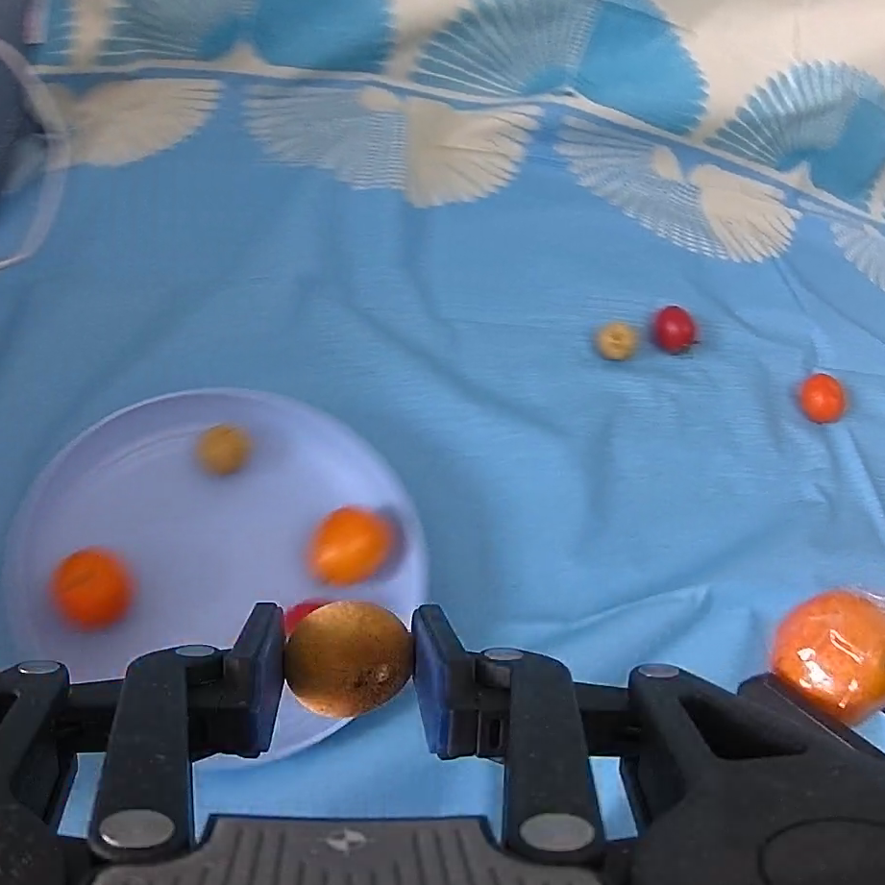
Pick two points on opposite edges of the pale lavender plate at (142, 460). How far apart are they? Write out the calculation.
Physical size: about 19.5 cm
Edge pixels: (7, 562), (403, 485)
Size in pixels = sqrt((403 - 7)^2 + (562 - 485)^2) = 403 px
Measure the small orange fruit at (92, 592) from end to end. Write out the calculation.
Physical size: about 3.6 cm
Edge pixels: (70, 554), (112, 625)
Size in pixels = sqrt((112 - 70)^2 + (625 - 554)^2) = 82 px
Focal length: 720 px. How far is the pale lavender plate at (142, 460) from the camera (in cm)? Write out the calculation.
Depth = focal length * physical size / size in pixels = 720 * 19.5 / 403 = 34.8 cm
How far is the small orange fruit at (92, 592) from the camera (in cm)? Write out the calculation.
Depth = focal length * physical size / size in pixels = 720 * 3.6 / 82 = 31.6 cm
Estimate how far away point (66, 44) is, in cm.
49.5
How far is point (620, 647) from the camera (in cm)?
32.3
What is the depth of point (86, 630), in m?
0.305
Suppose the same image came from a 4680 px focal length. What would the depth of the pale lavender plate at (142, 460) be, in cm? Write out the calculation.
Depth = focal length * physical size / size in pixels = 4680 * 19.5 / 403 = 226.5 cm
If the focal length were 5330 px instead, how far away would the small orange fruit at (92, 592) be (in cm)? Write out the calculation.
Depth = focal length * physical size / size in pixels = 5330 * 3.6 / 82 = 234.0 cm
